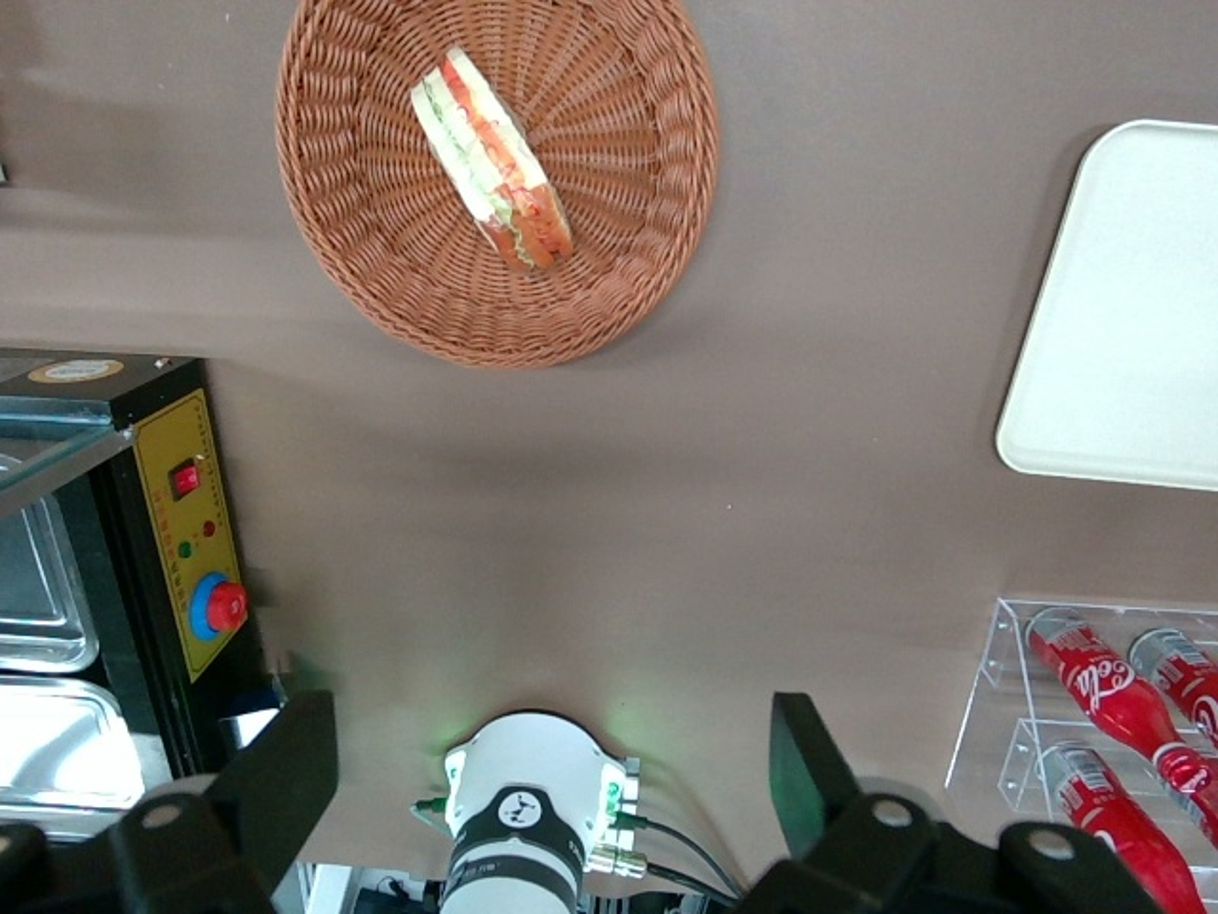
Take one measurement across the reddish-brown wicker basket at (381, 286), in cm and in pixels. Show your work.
True size ≈ 29.3 cm
Edge pixels: (284, 183), (714, 183)
Size in pixels = 714 - 284 = 430 px
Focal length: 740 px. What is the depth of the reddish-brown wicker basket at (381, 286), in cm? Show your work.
Distance from the camera = focal length · true size / size in pixels = 740 · 29.3 / 430 = 50.4 cm
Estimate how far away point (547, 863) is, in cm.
60.5
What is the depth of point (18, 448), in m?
0.492
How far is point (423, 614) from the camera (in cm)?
70.9
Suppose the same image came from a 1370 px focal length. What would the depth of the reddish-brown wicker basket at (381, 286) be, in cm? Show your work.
Distance from the camera = focal length · true size / size in pixels = 1370 · 29.3 / 430 = 93.4 cm
